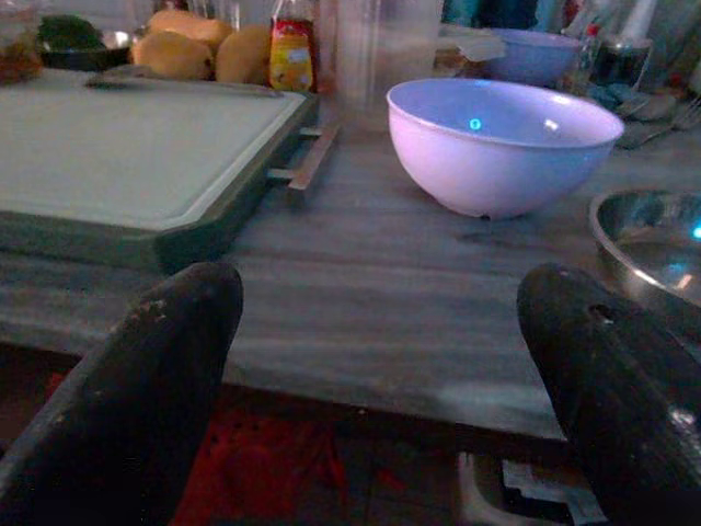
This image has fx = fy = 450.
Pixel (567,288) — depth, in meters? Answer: 0.089 meters or so.
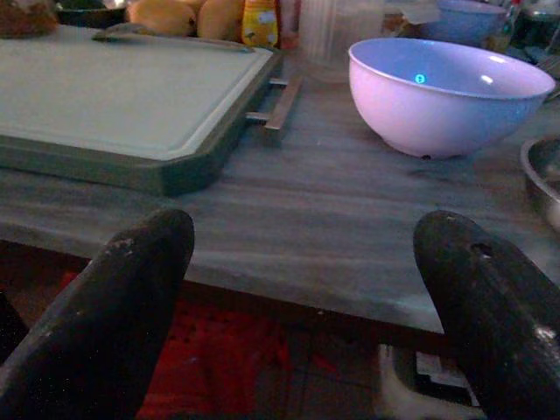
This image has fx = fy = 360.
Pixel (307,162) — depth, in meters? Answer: 0.253 meters or so.
